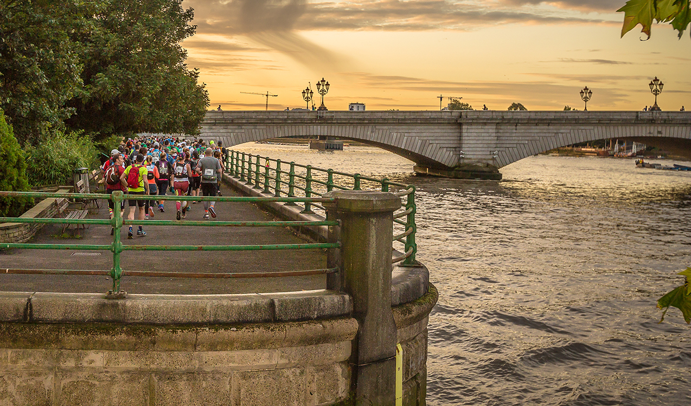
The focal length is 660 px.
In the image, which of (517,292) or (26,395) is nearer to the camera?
(26,395)

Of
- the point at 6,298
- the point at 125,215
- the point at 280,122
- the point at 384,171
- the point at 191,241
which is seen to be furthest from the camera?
the point at 384,171

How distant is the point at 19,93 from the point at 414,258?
14555 millimetres

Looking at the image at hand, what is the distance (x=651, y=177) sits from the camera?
2512 inches

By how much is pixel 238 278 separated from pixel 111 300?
2.33 metres

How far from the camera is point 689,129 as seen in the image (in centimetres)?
5509

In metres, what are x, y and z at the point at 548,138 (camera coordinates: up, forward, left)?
(5.37, 54.94, -16.77)

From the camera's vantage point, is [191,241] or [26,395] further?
[191,241]

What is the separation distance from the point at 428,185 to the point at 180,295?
4068cm

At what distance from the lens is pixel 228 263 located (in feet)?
28.9

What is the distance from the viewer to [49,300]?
17.9 ft

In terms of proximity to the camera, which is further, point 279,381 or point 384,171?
point 384,171

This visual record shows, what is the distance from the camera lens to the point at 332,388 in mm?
5965

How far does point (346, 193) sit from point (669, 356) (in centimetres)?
879

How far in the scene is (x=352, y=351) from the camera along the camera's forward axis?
19.9 feet

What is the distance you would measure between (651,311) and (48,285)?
1269 centimetres

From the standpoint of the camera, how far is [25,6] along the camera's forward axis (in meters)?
17.6

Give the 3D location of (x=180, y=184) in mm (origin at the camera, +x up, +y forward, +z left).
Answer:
(416, 14766, 3663)

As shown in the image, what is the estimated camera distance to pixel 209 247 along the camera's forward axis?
549 cm

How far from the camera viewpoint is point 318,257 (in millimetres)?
9328

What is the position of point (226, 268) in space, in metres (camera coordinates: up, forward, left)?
(-0.83, 8.46, 1.51)

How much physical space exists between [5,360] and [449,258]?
51.4 feet

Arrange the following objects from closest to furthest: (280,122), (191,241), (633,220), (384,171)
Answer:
(191,241)
(633,220)
(280,122)
(384,171)
